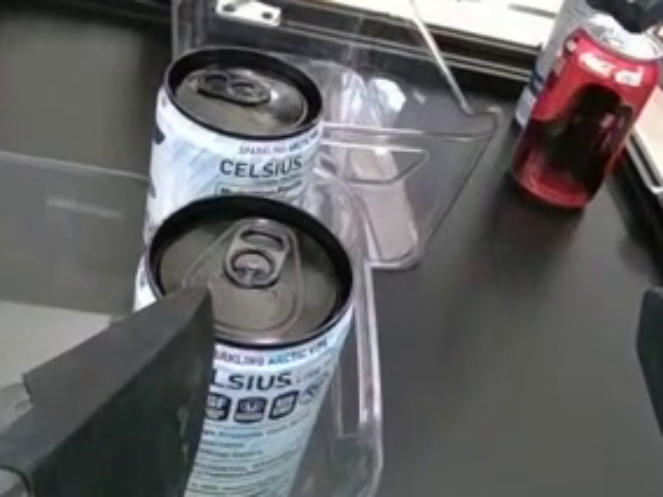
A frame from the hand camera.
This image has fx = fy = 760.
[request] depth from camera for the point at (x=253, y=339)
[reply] 18 centimeters
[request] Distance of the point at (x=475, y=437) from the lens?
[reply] 37 centimeters
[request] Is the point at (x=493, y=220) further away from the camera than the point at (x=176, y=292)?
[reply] yes
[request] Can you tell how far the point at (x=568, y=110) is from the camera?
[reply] 48 centimeters
